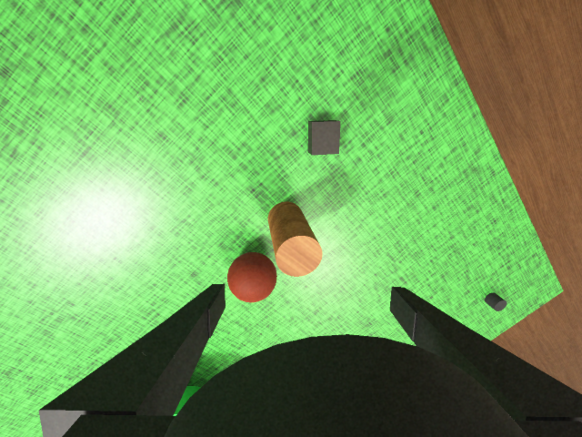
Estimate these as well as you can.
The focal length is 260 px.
Could you figure out which of the cap near (496, 301) and the block near (324, 137) is farther away?

the cap

The ball near (252, 277) is how far from the spot at (426, 115)? A rough figure will do. Write numbers in words.

twenty-six centimetres

Identify the one closer to the camera: the cylinder near (293, 240) or the ball near (252, 277).

the cylinder

In this picture, how far from the camera is the spot at (152, 26)? A rough figure will do. Write numbers in words.

twenty-two centimetres

Of the two, the spot at (433, 271) and the spot at (426, 115), which is closest to the camera?

the spot at (426, 115)

The spot at (549, 14) vs the spot at (483, 214), which is nearer the lens?

the spot at (483, 214)

what depth is the spot at (194, 195) at
A rough figure will do. Write numbers in words.

twenty-eight centimetres

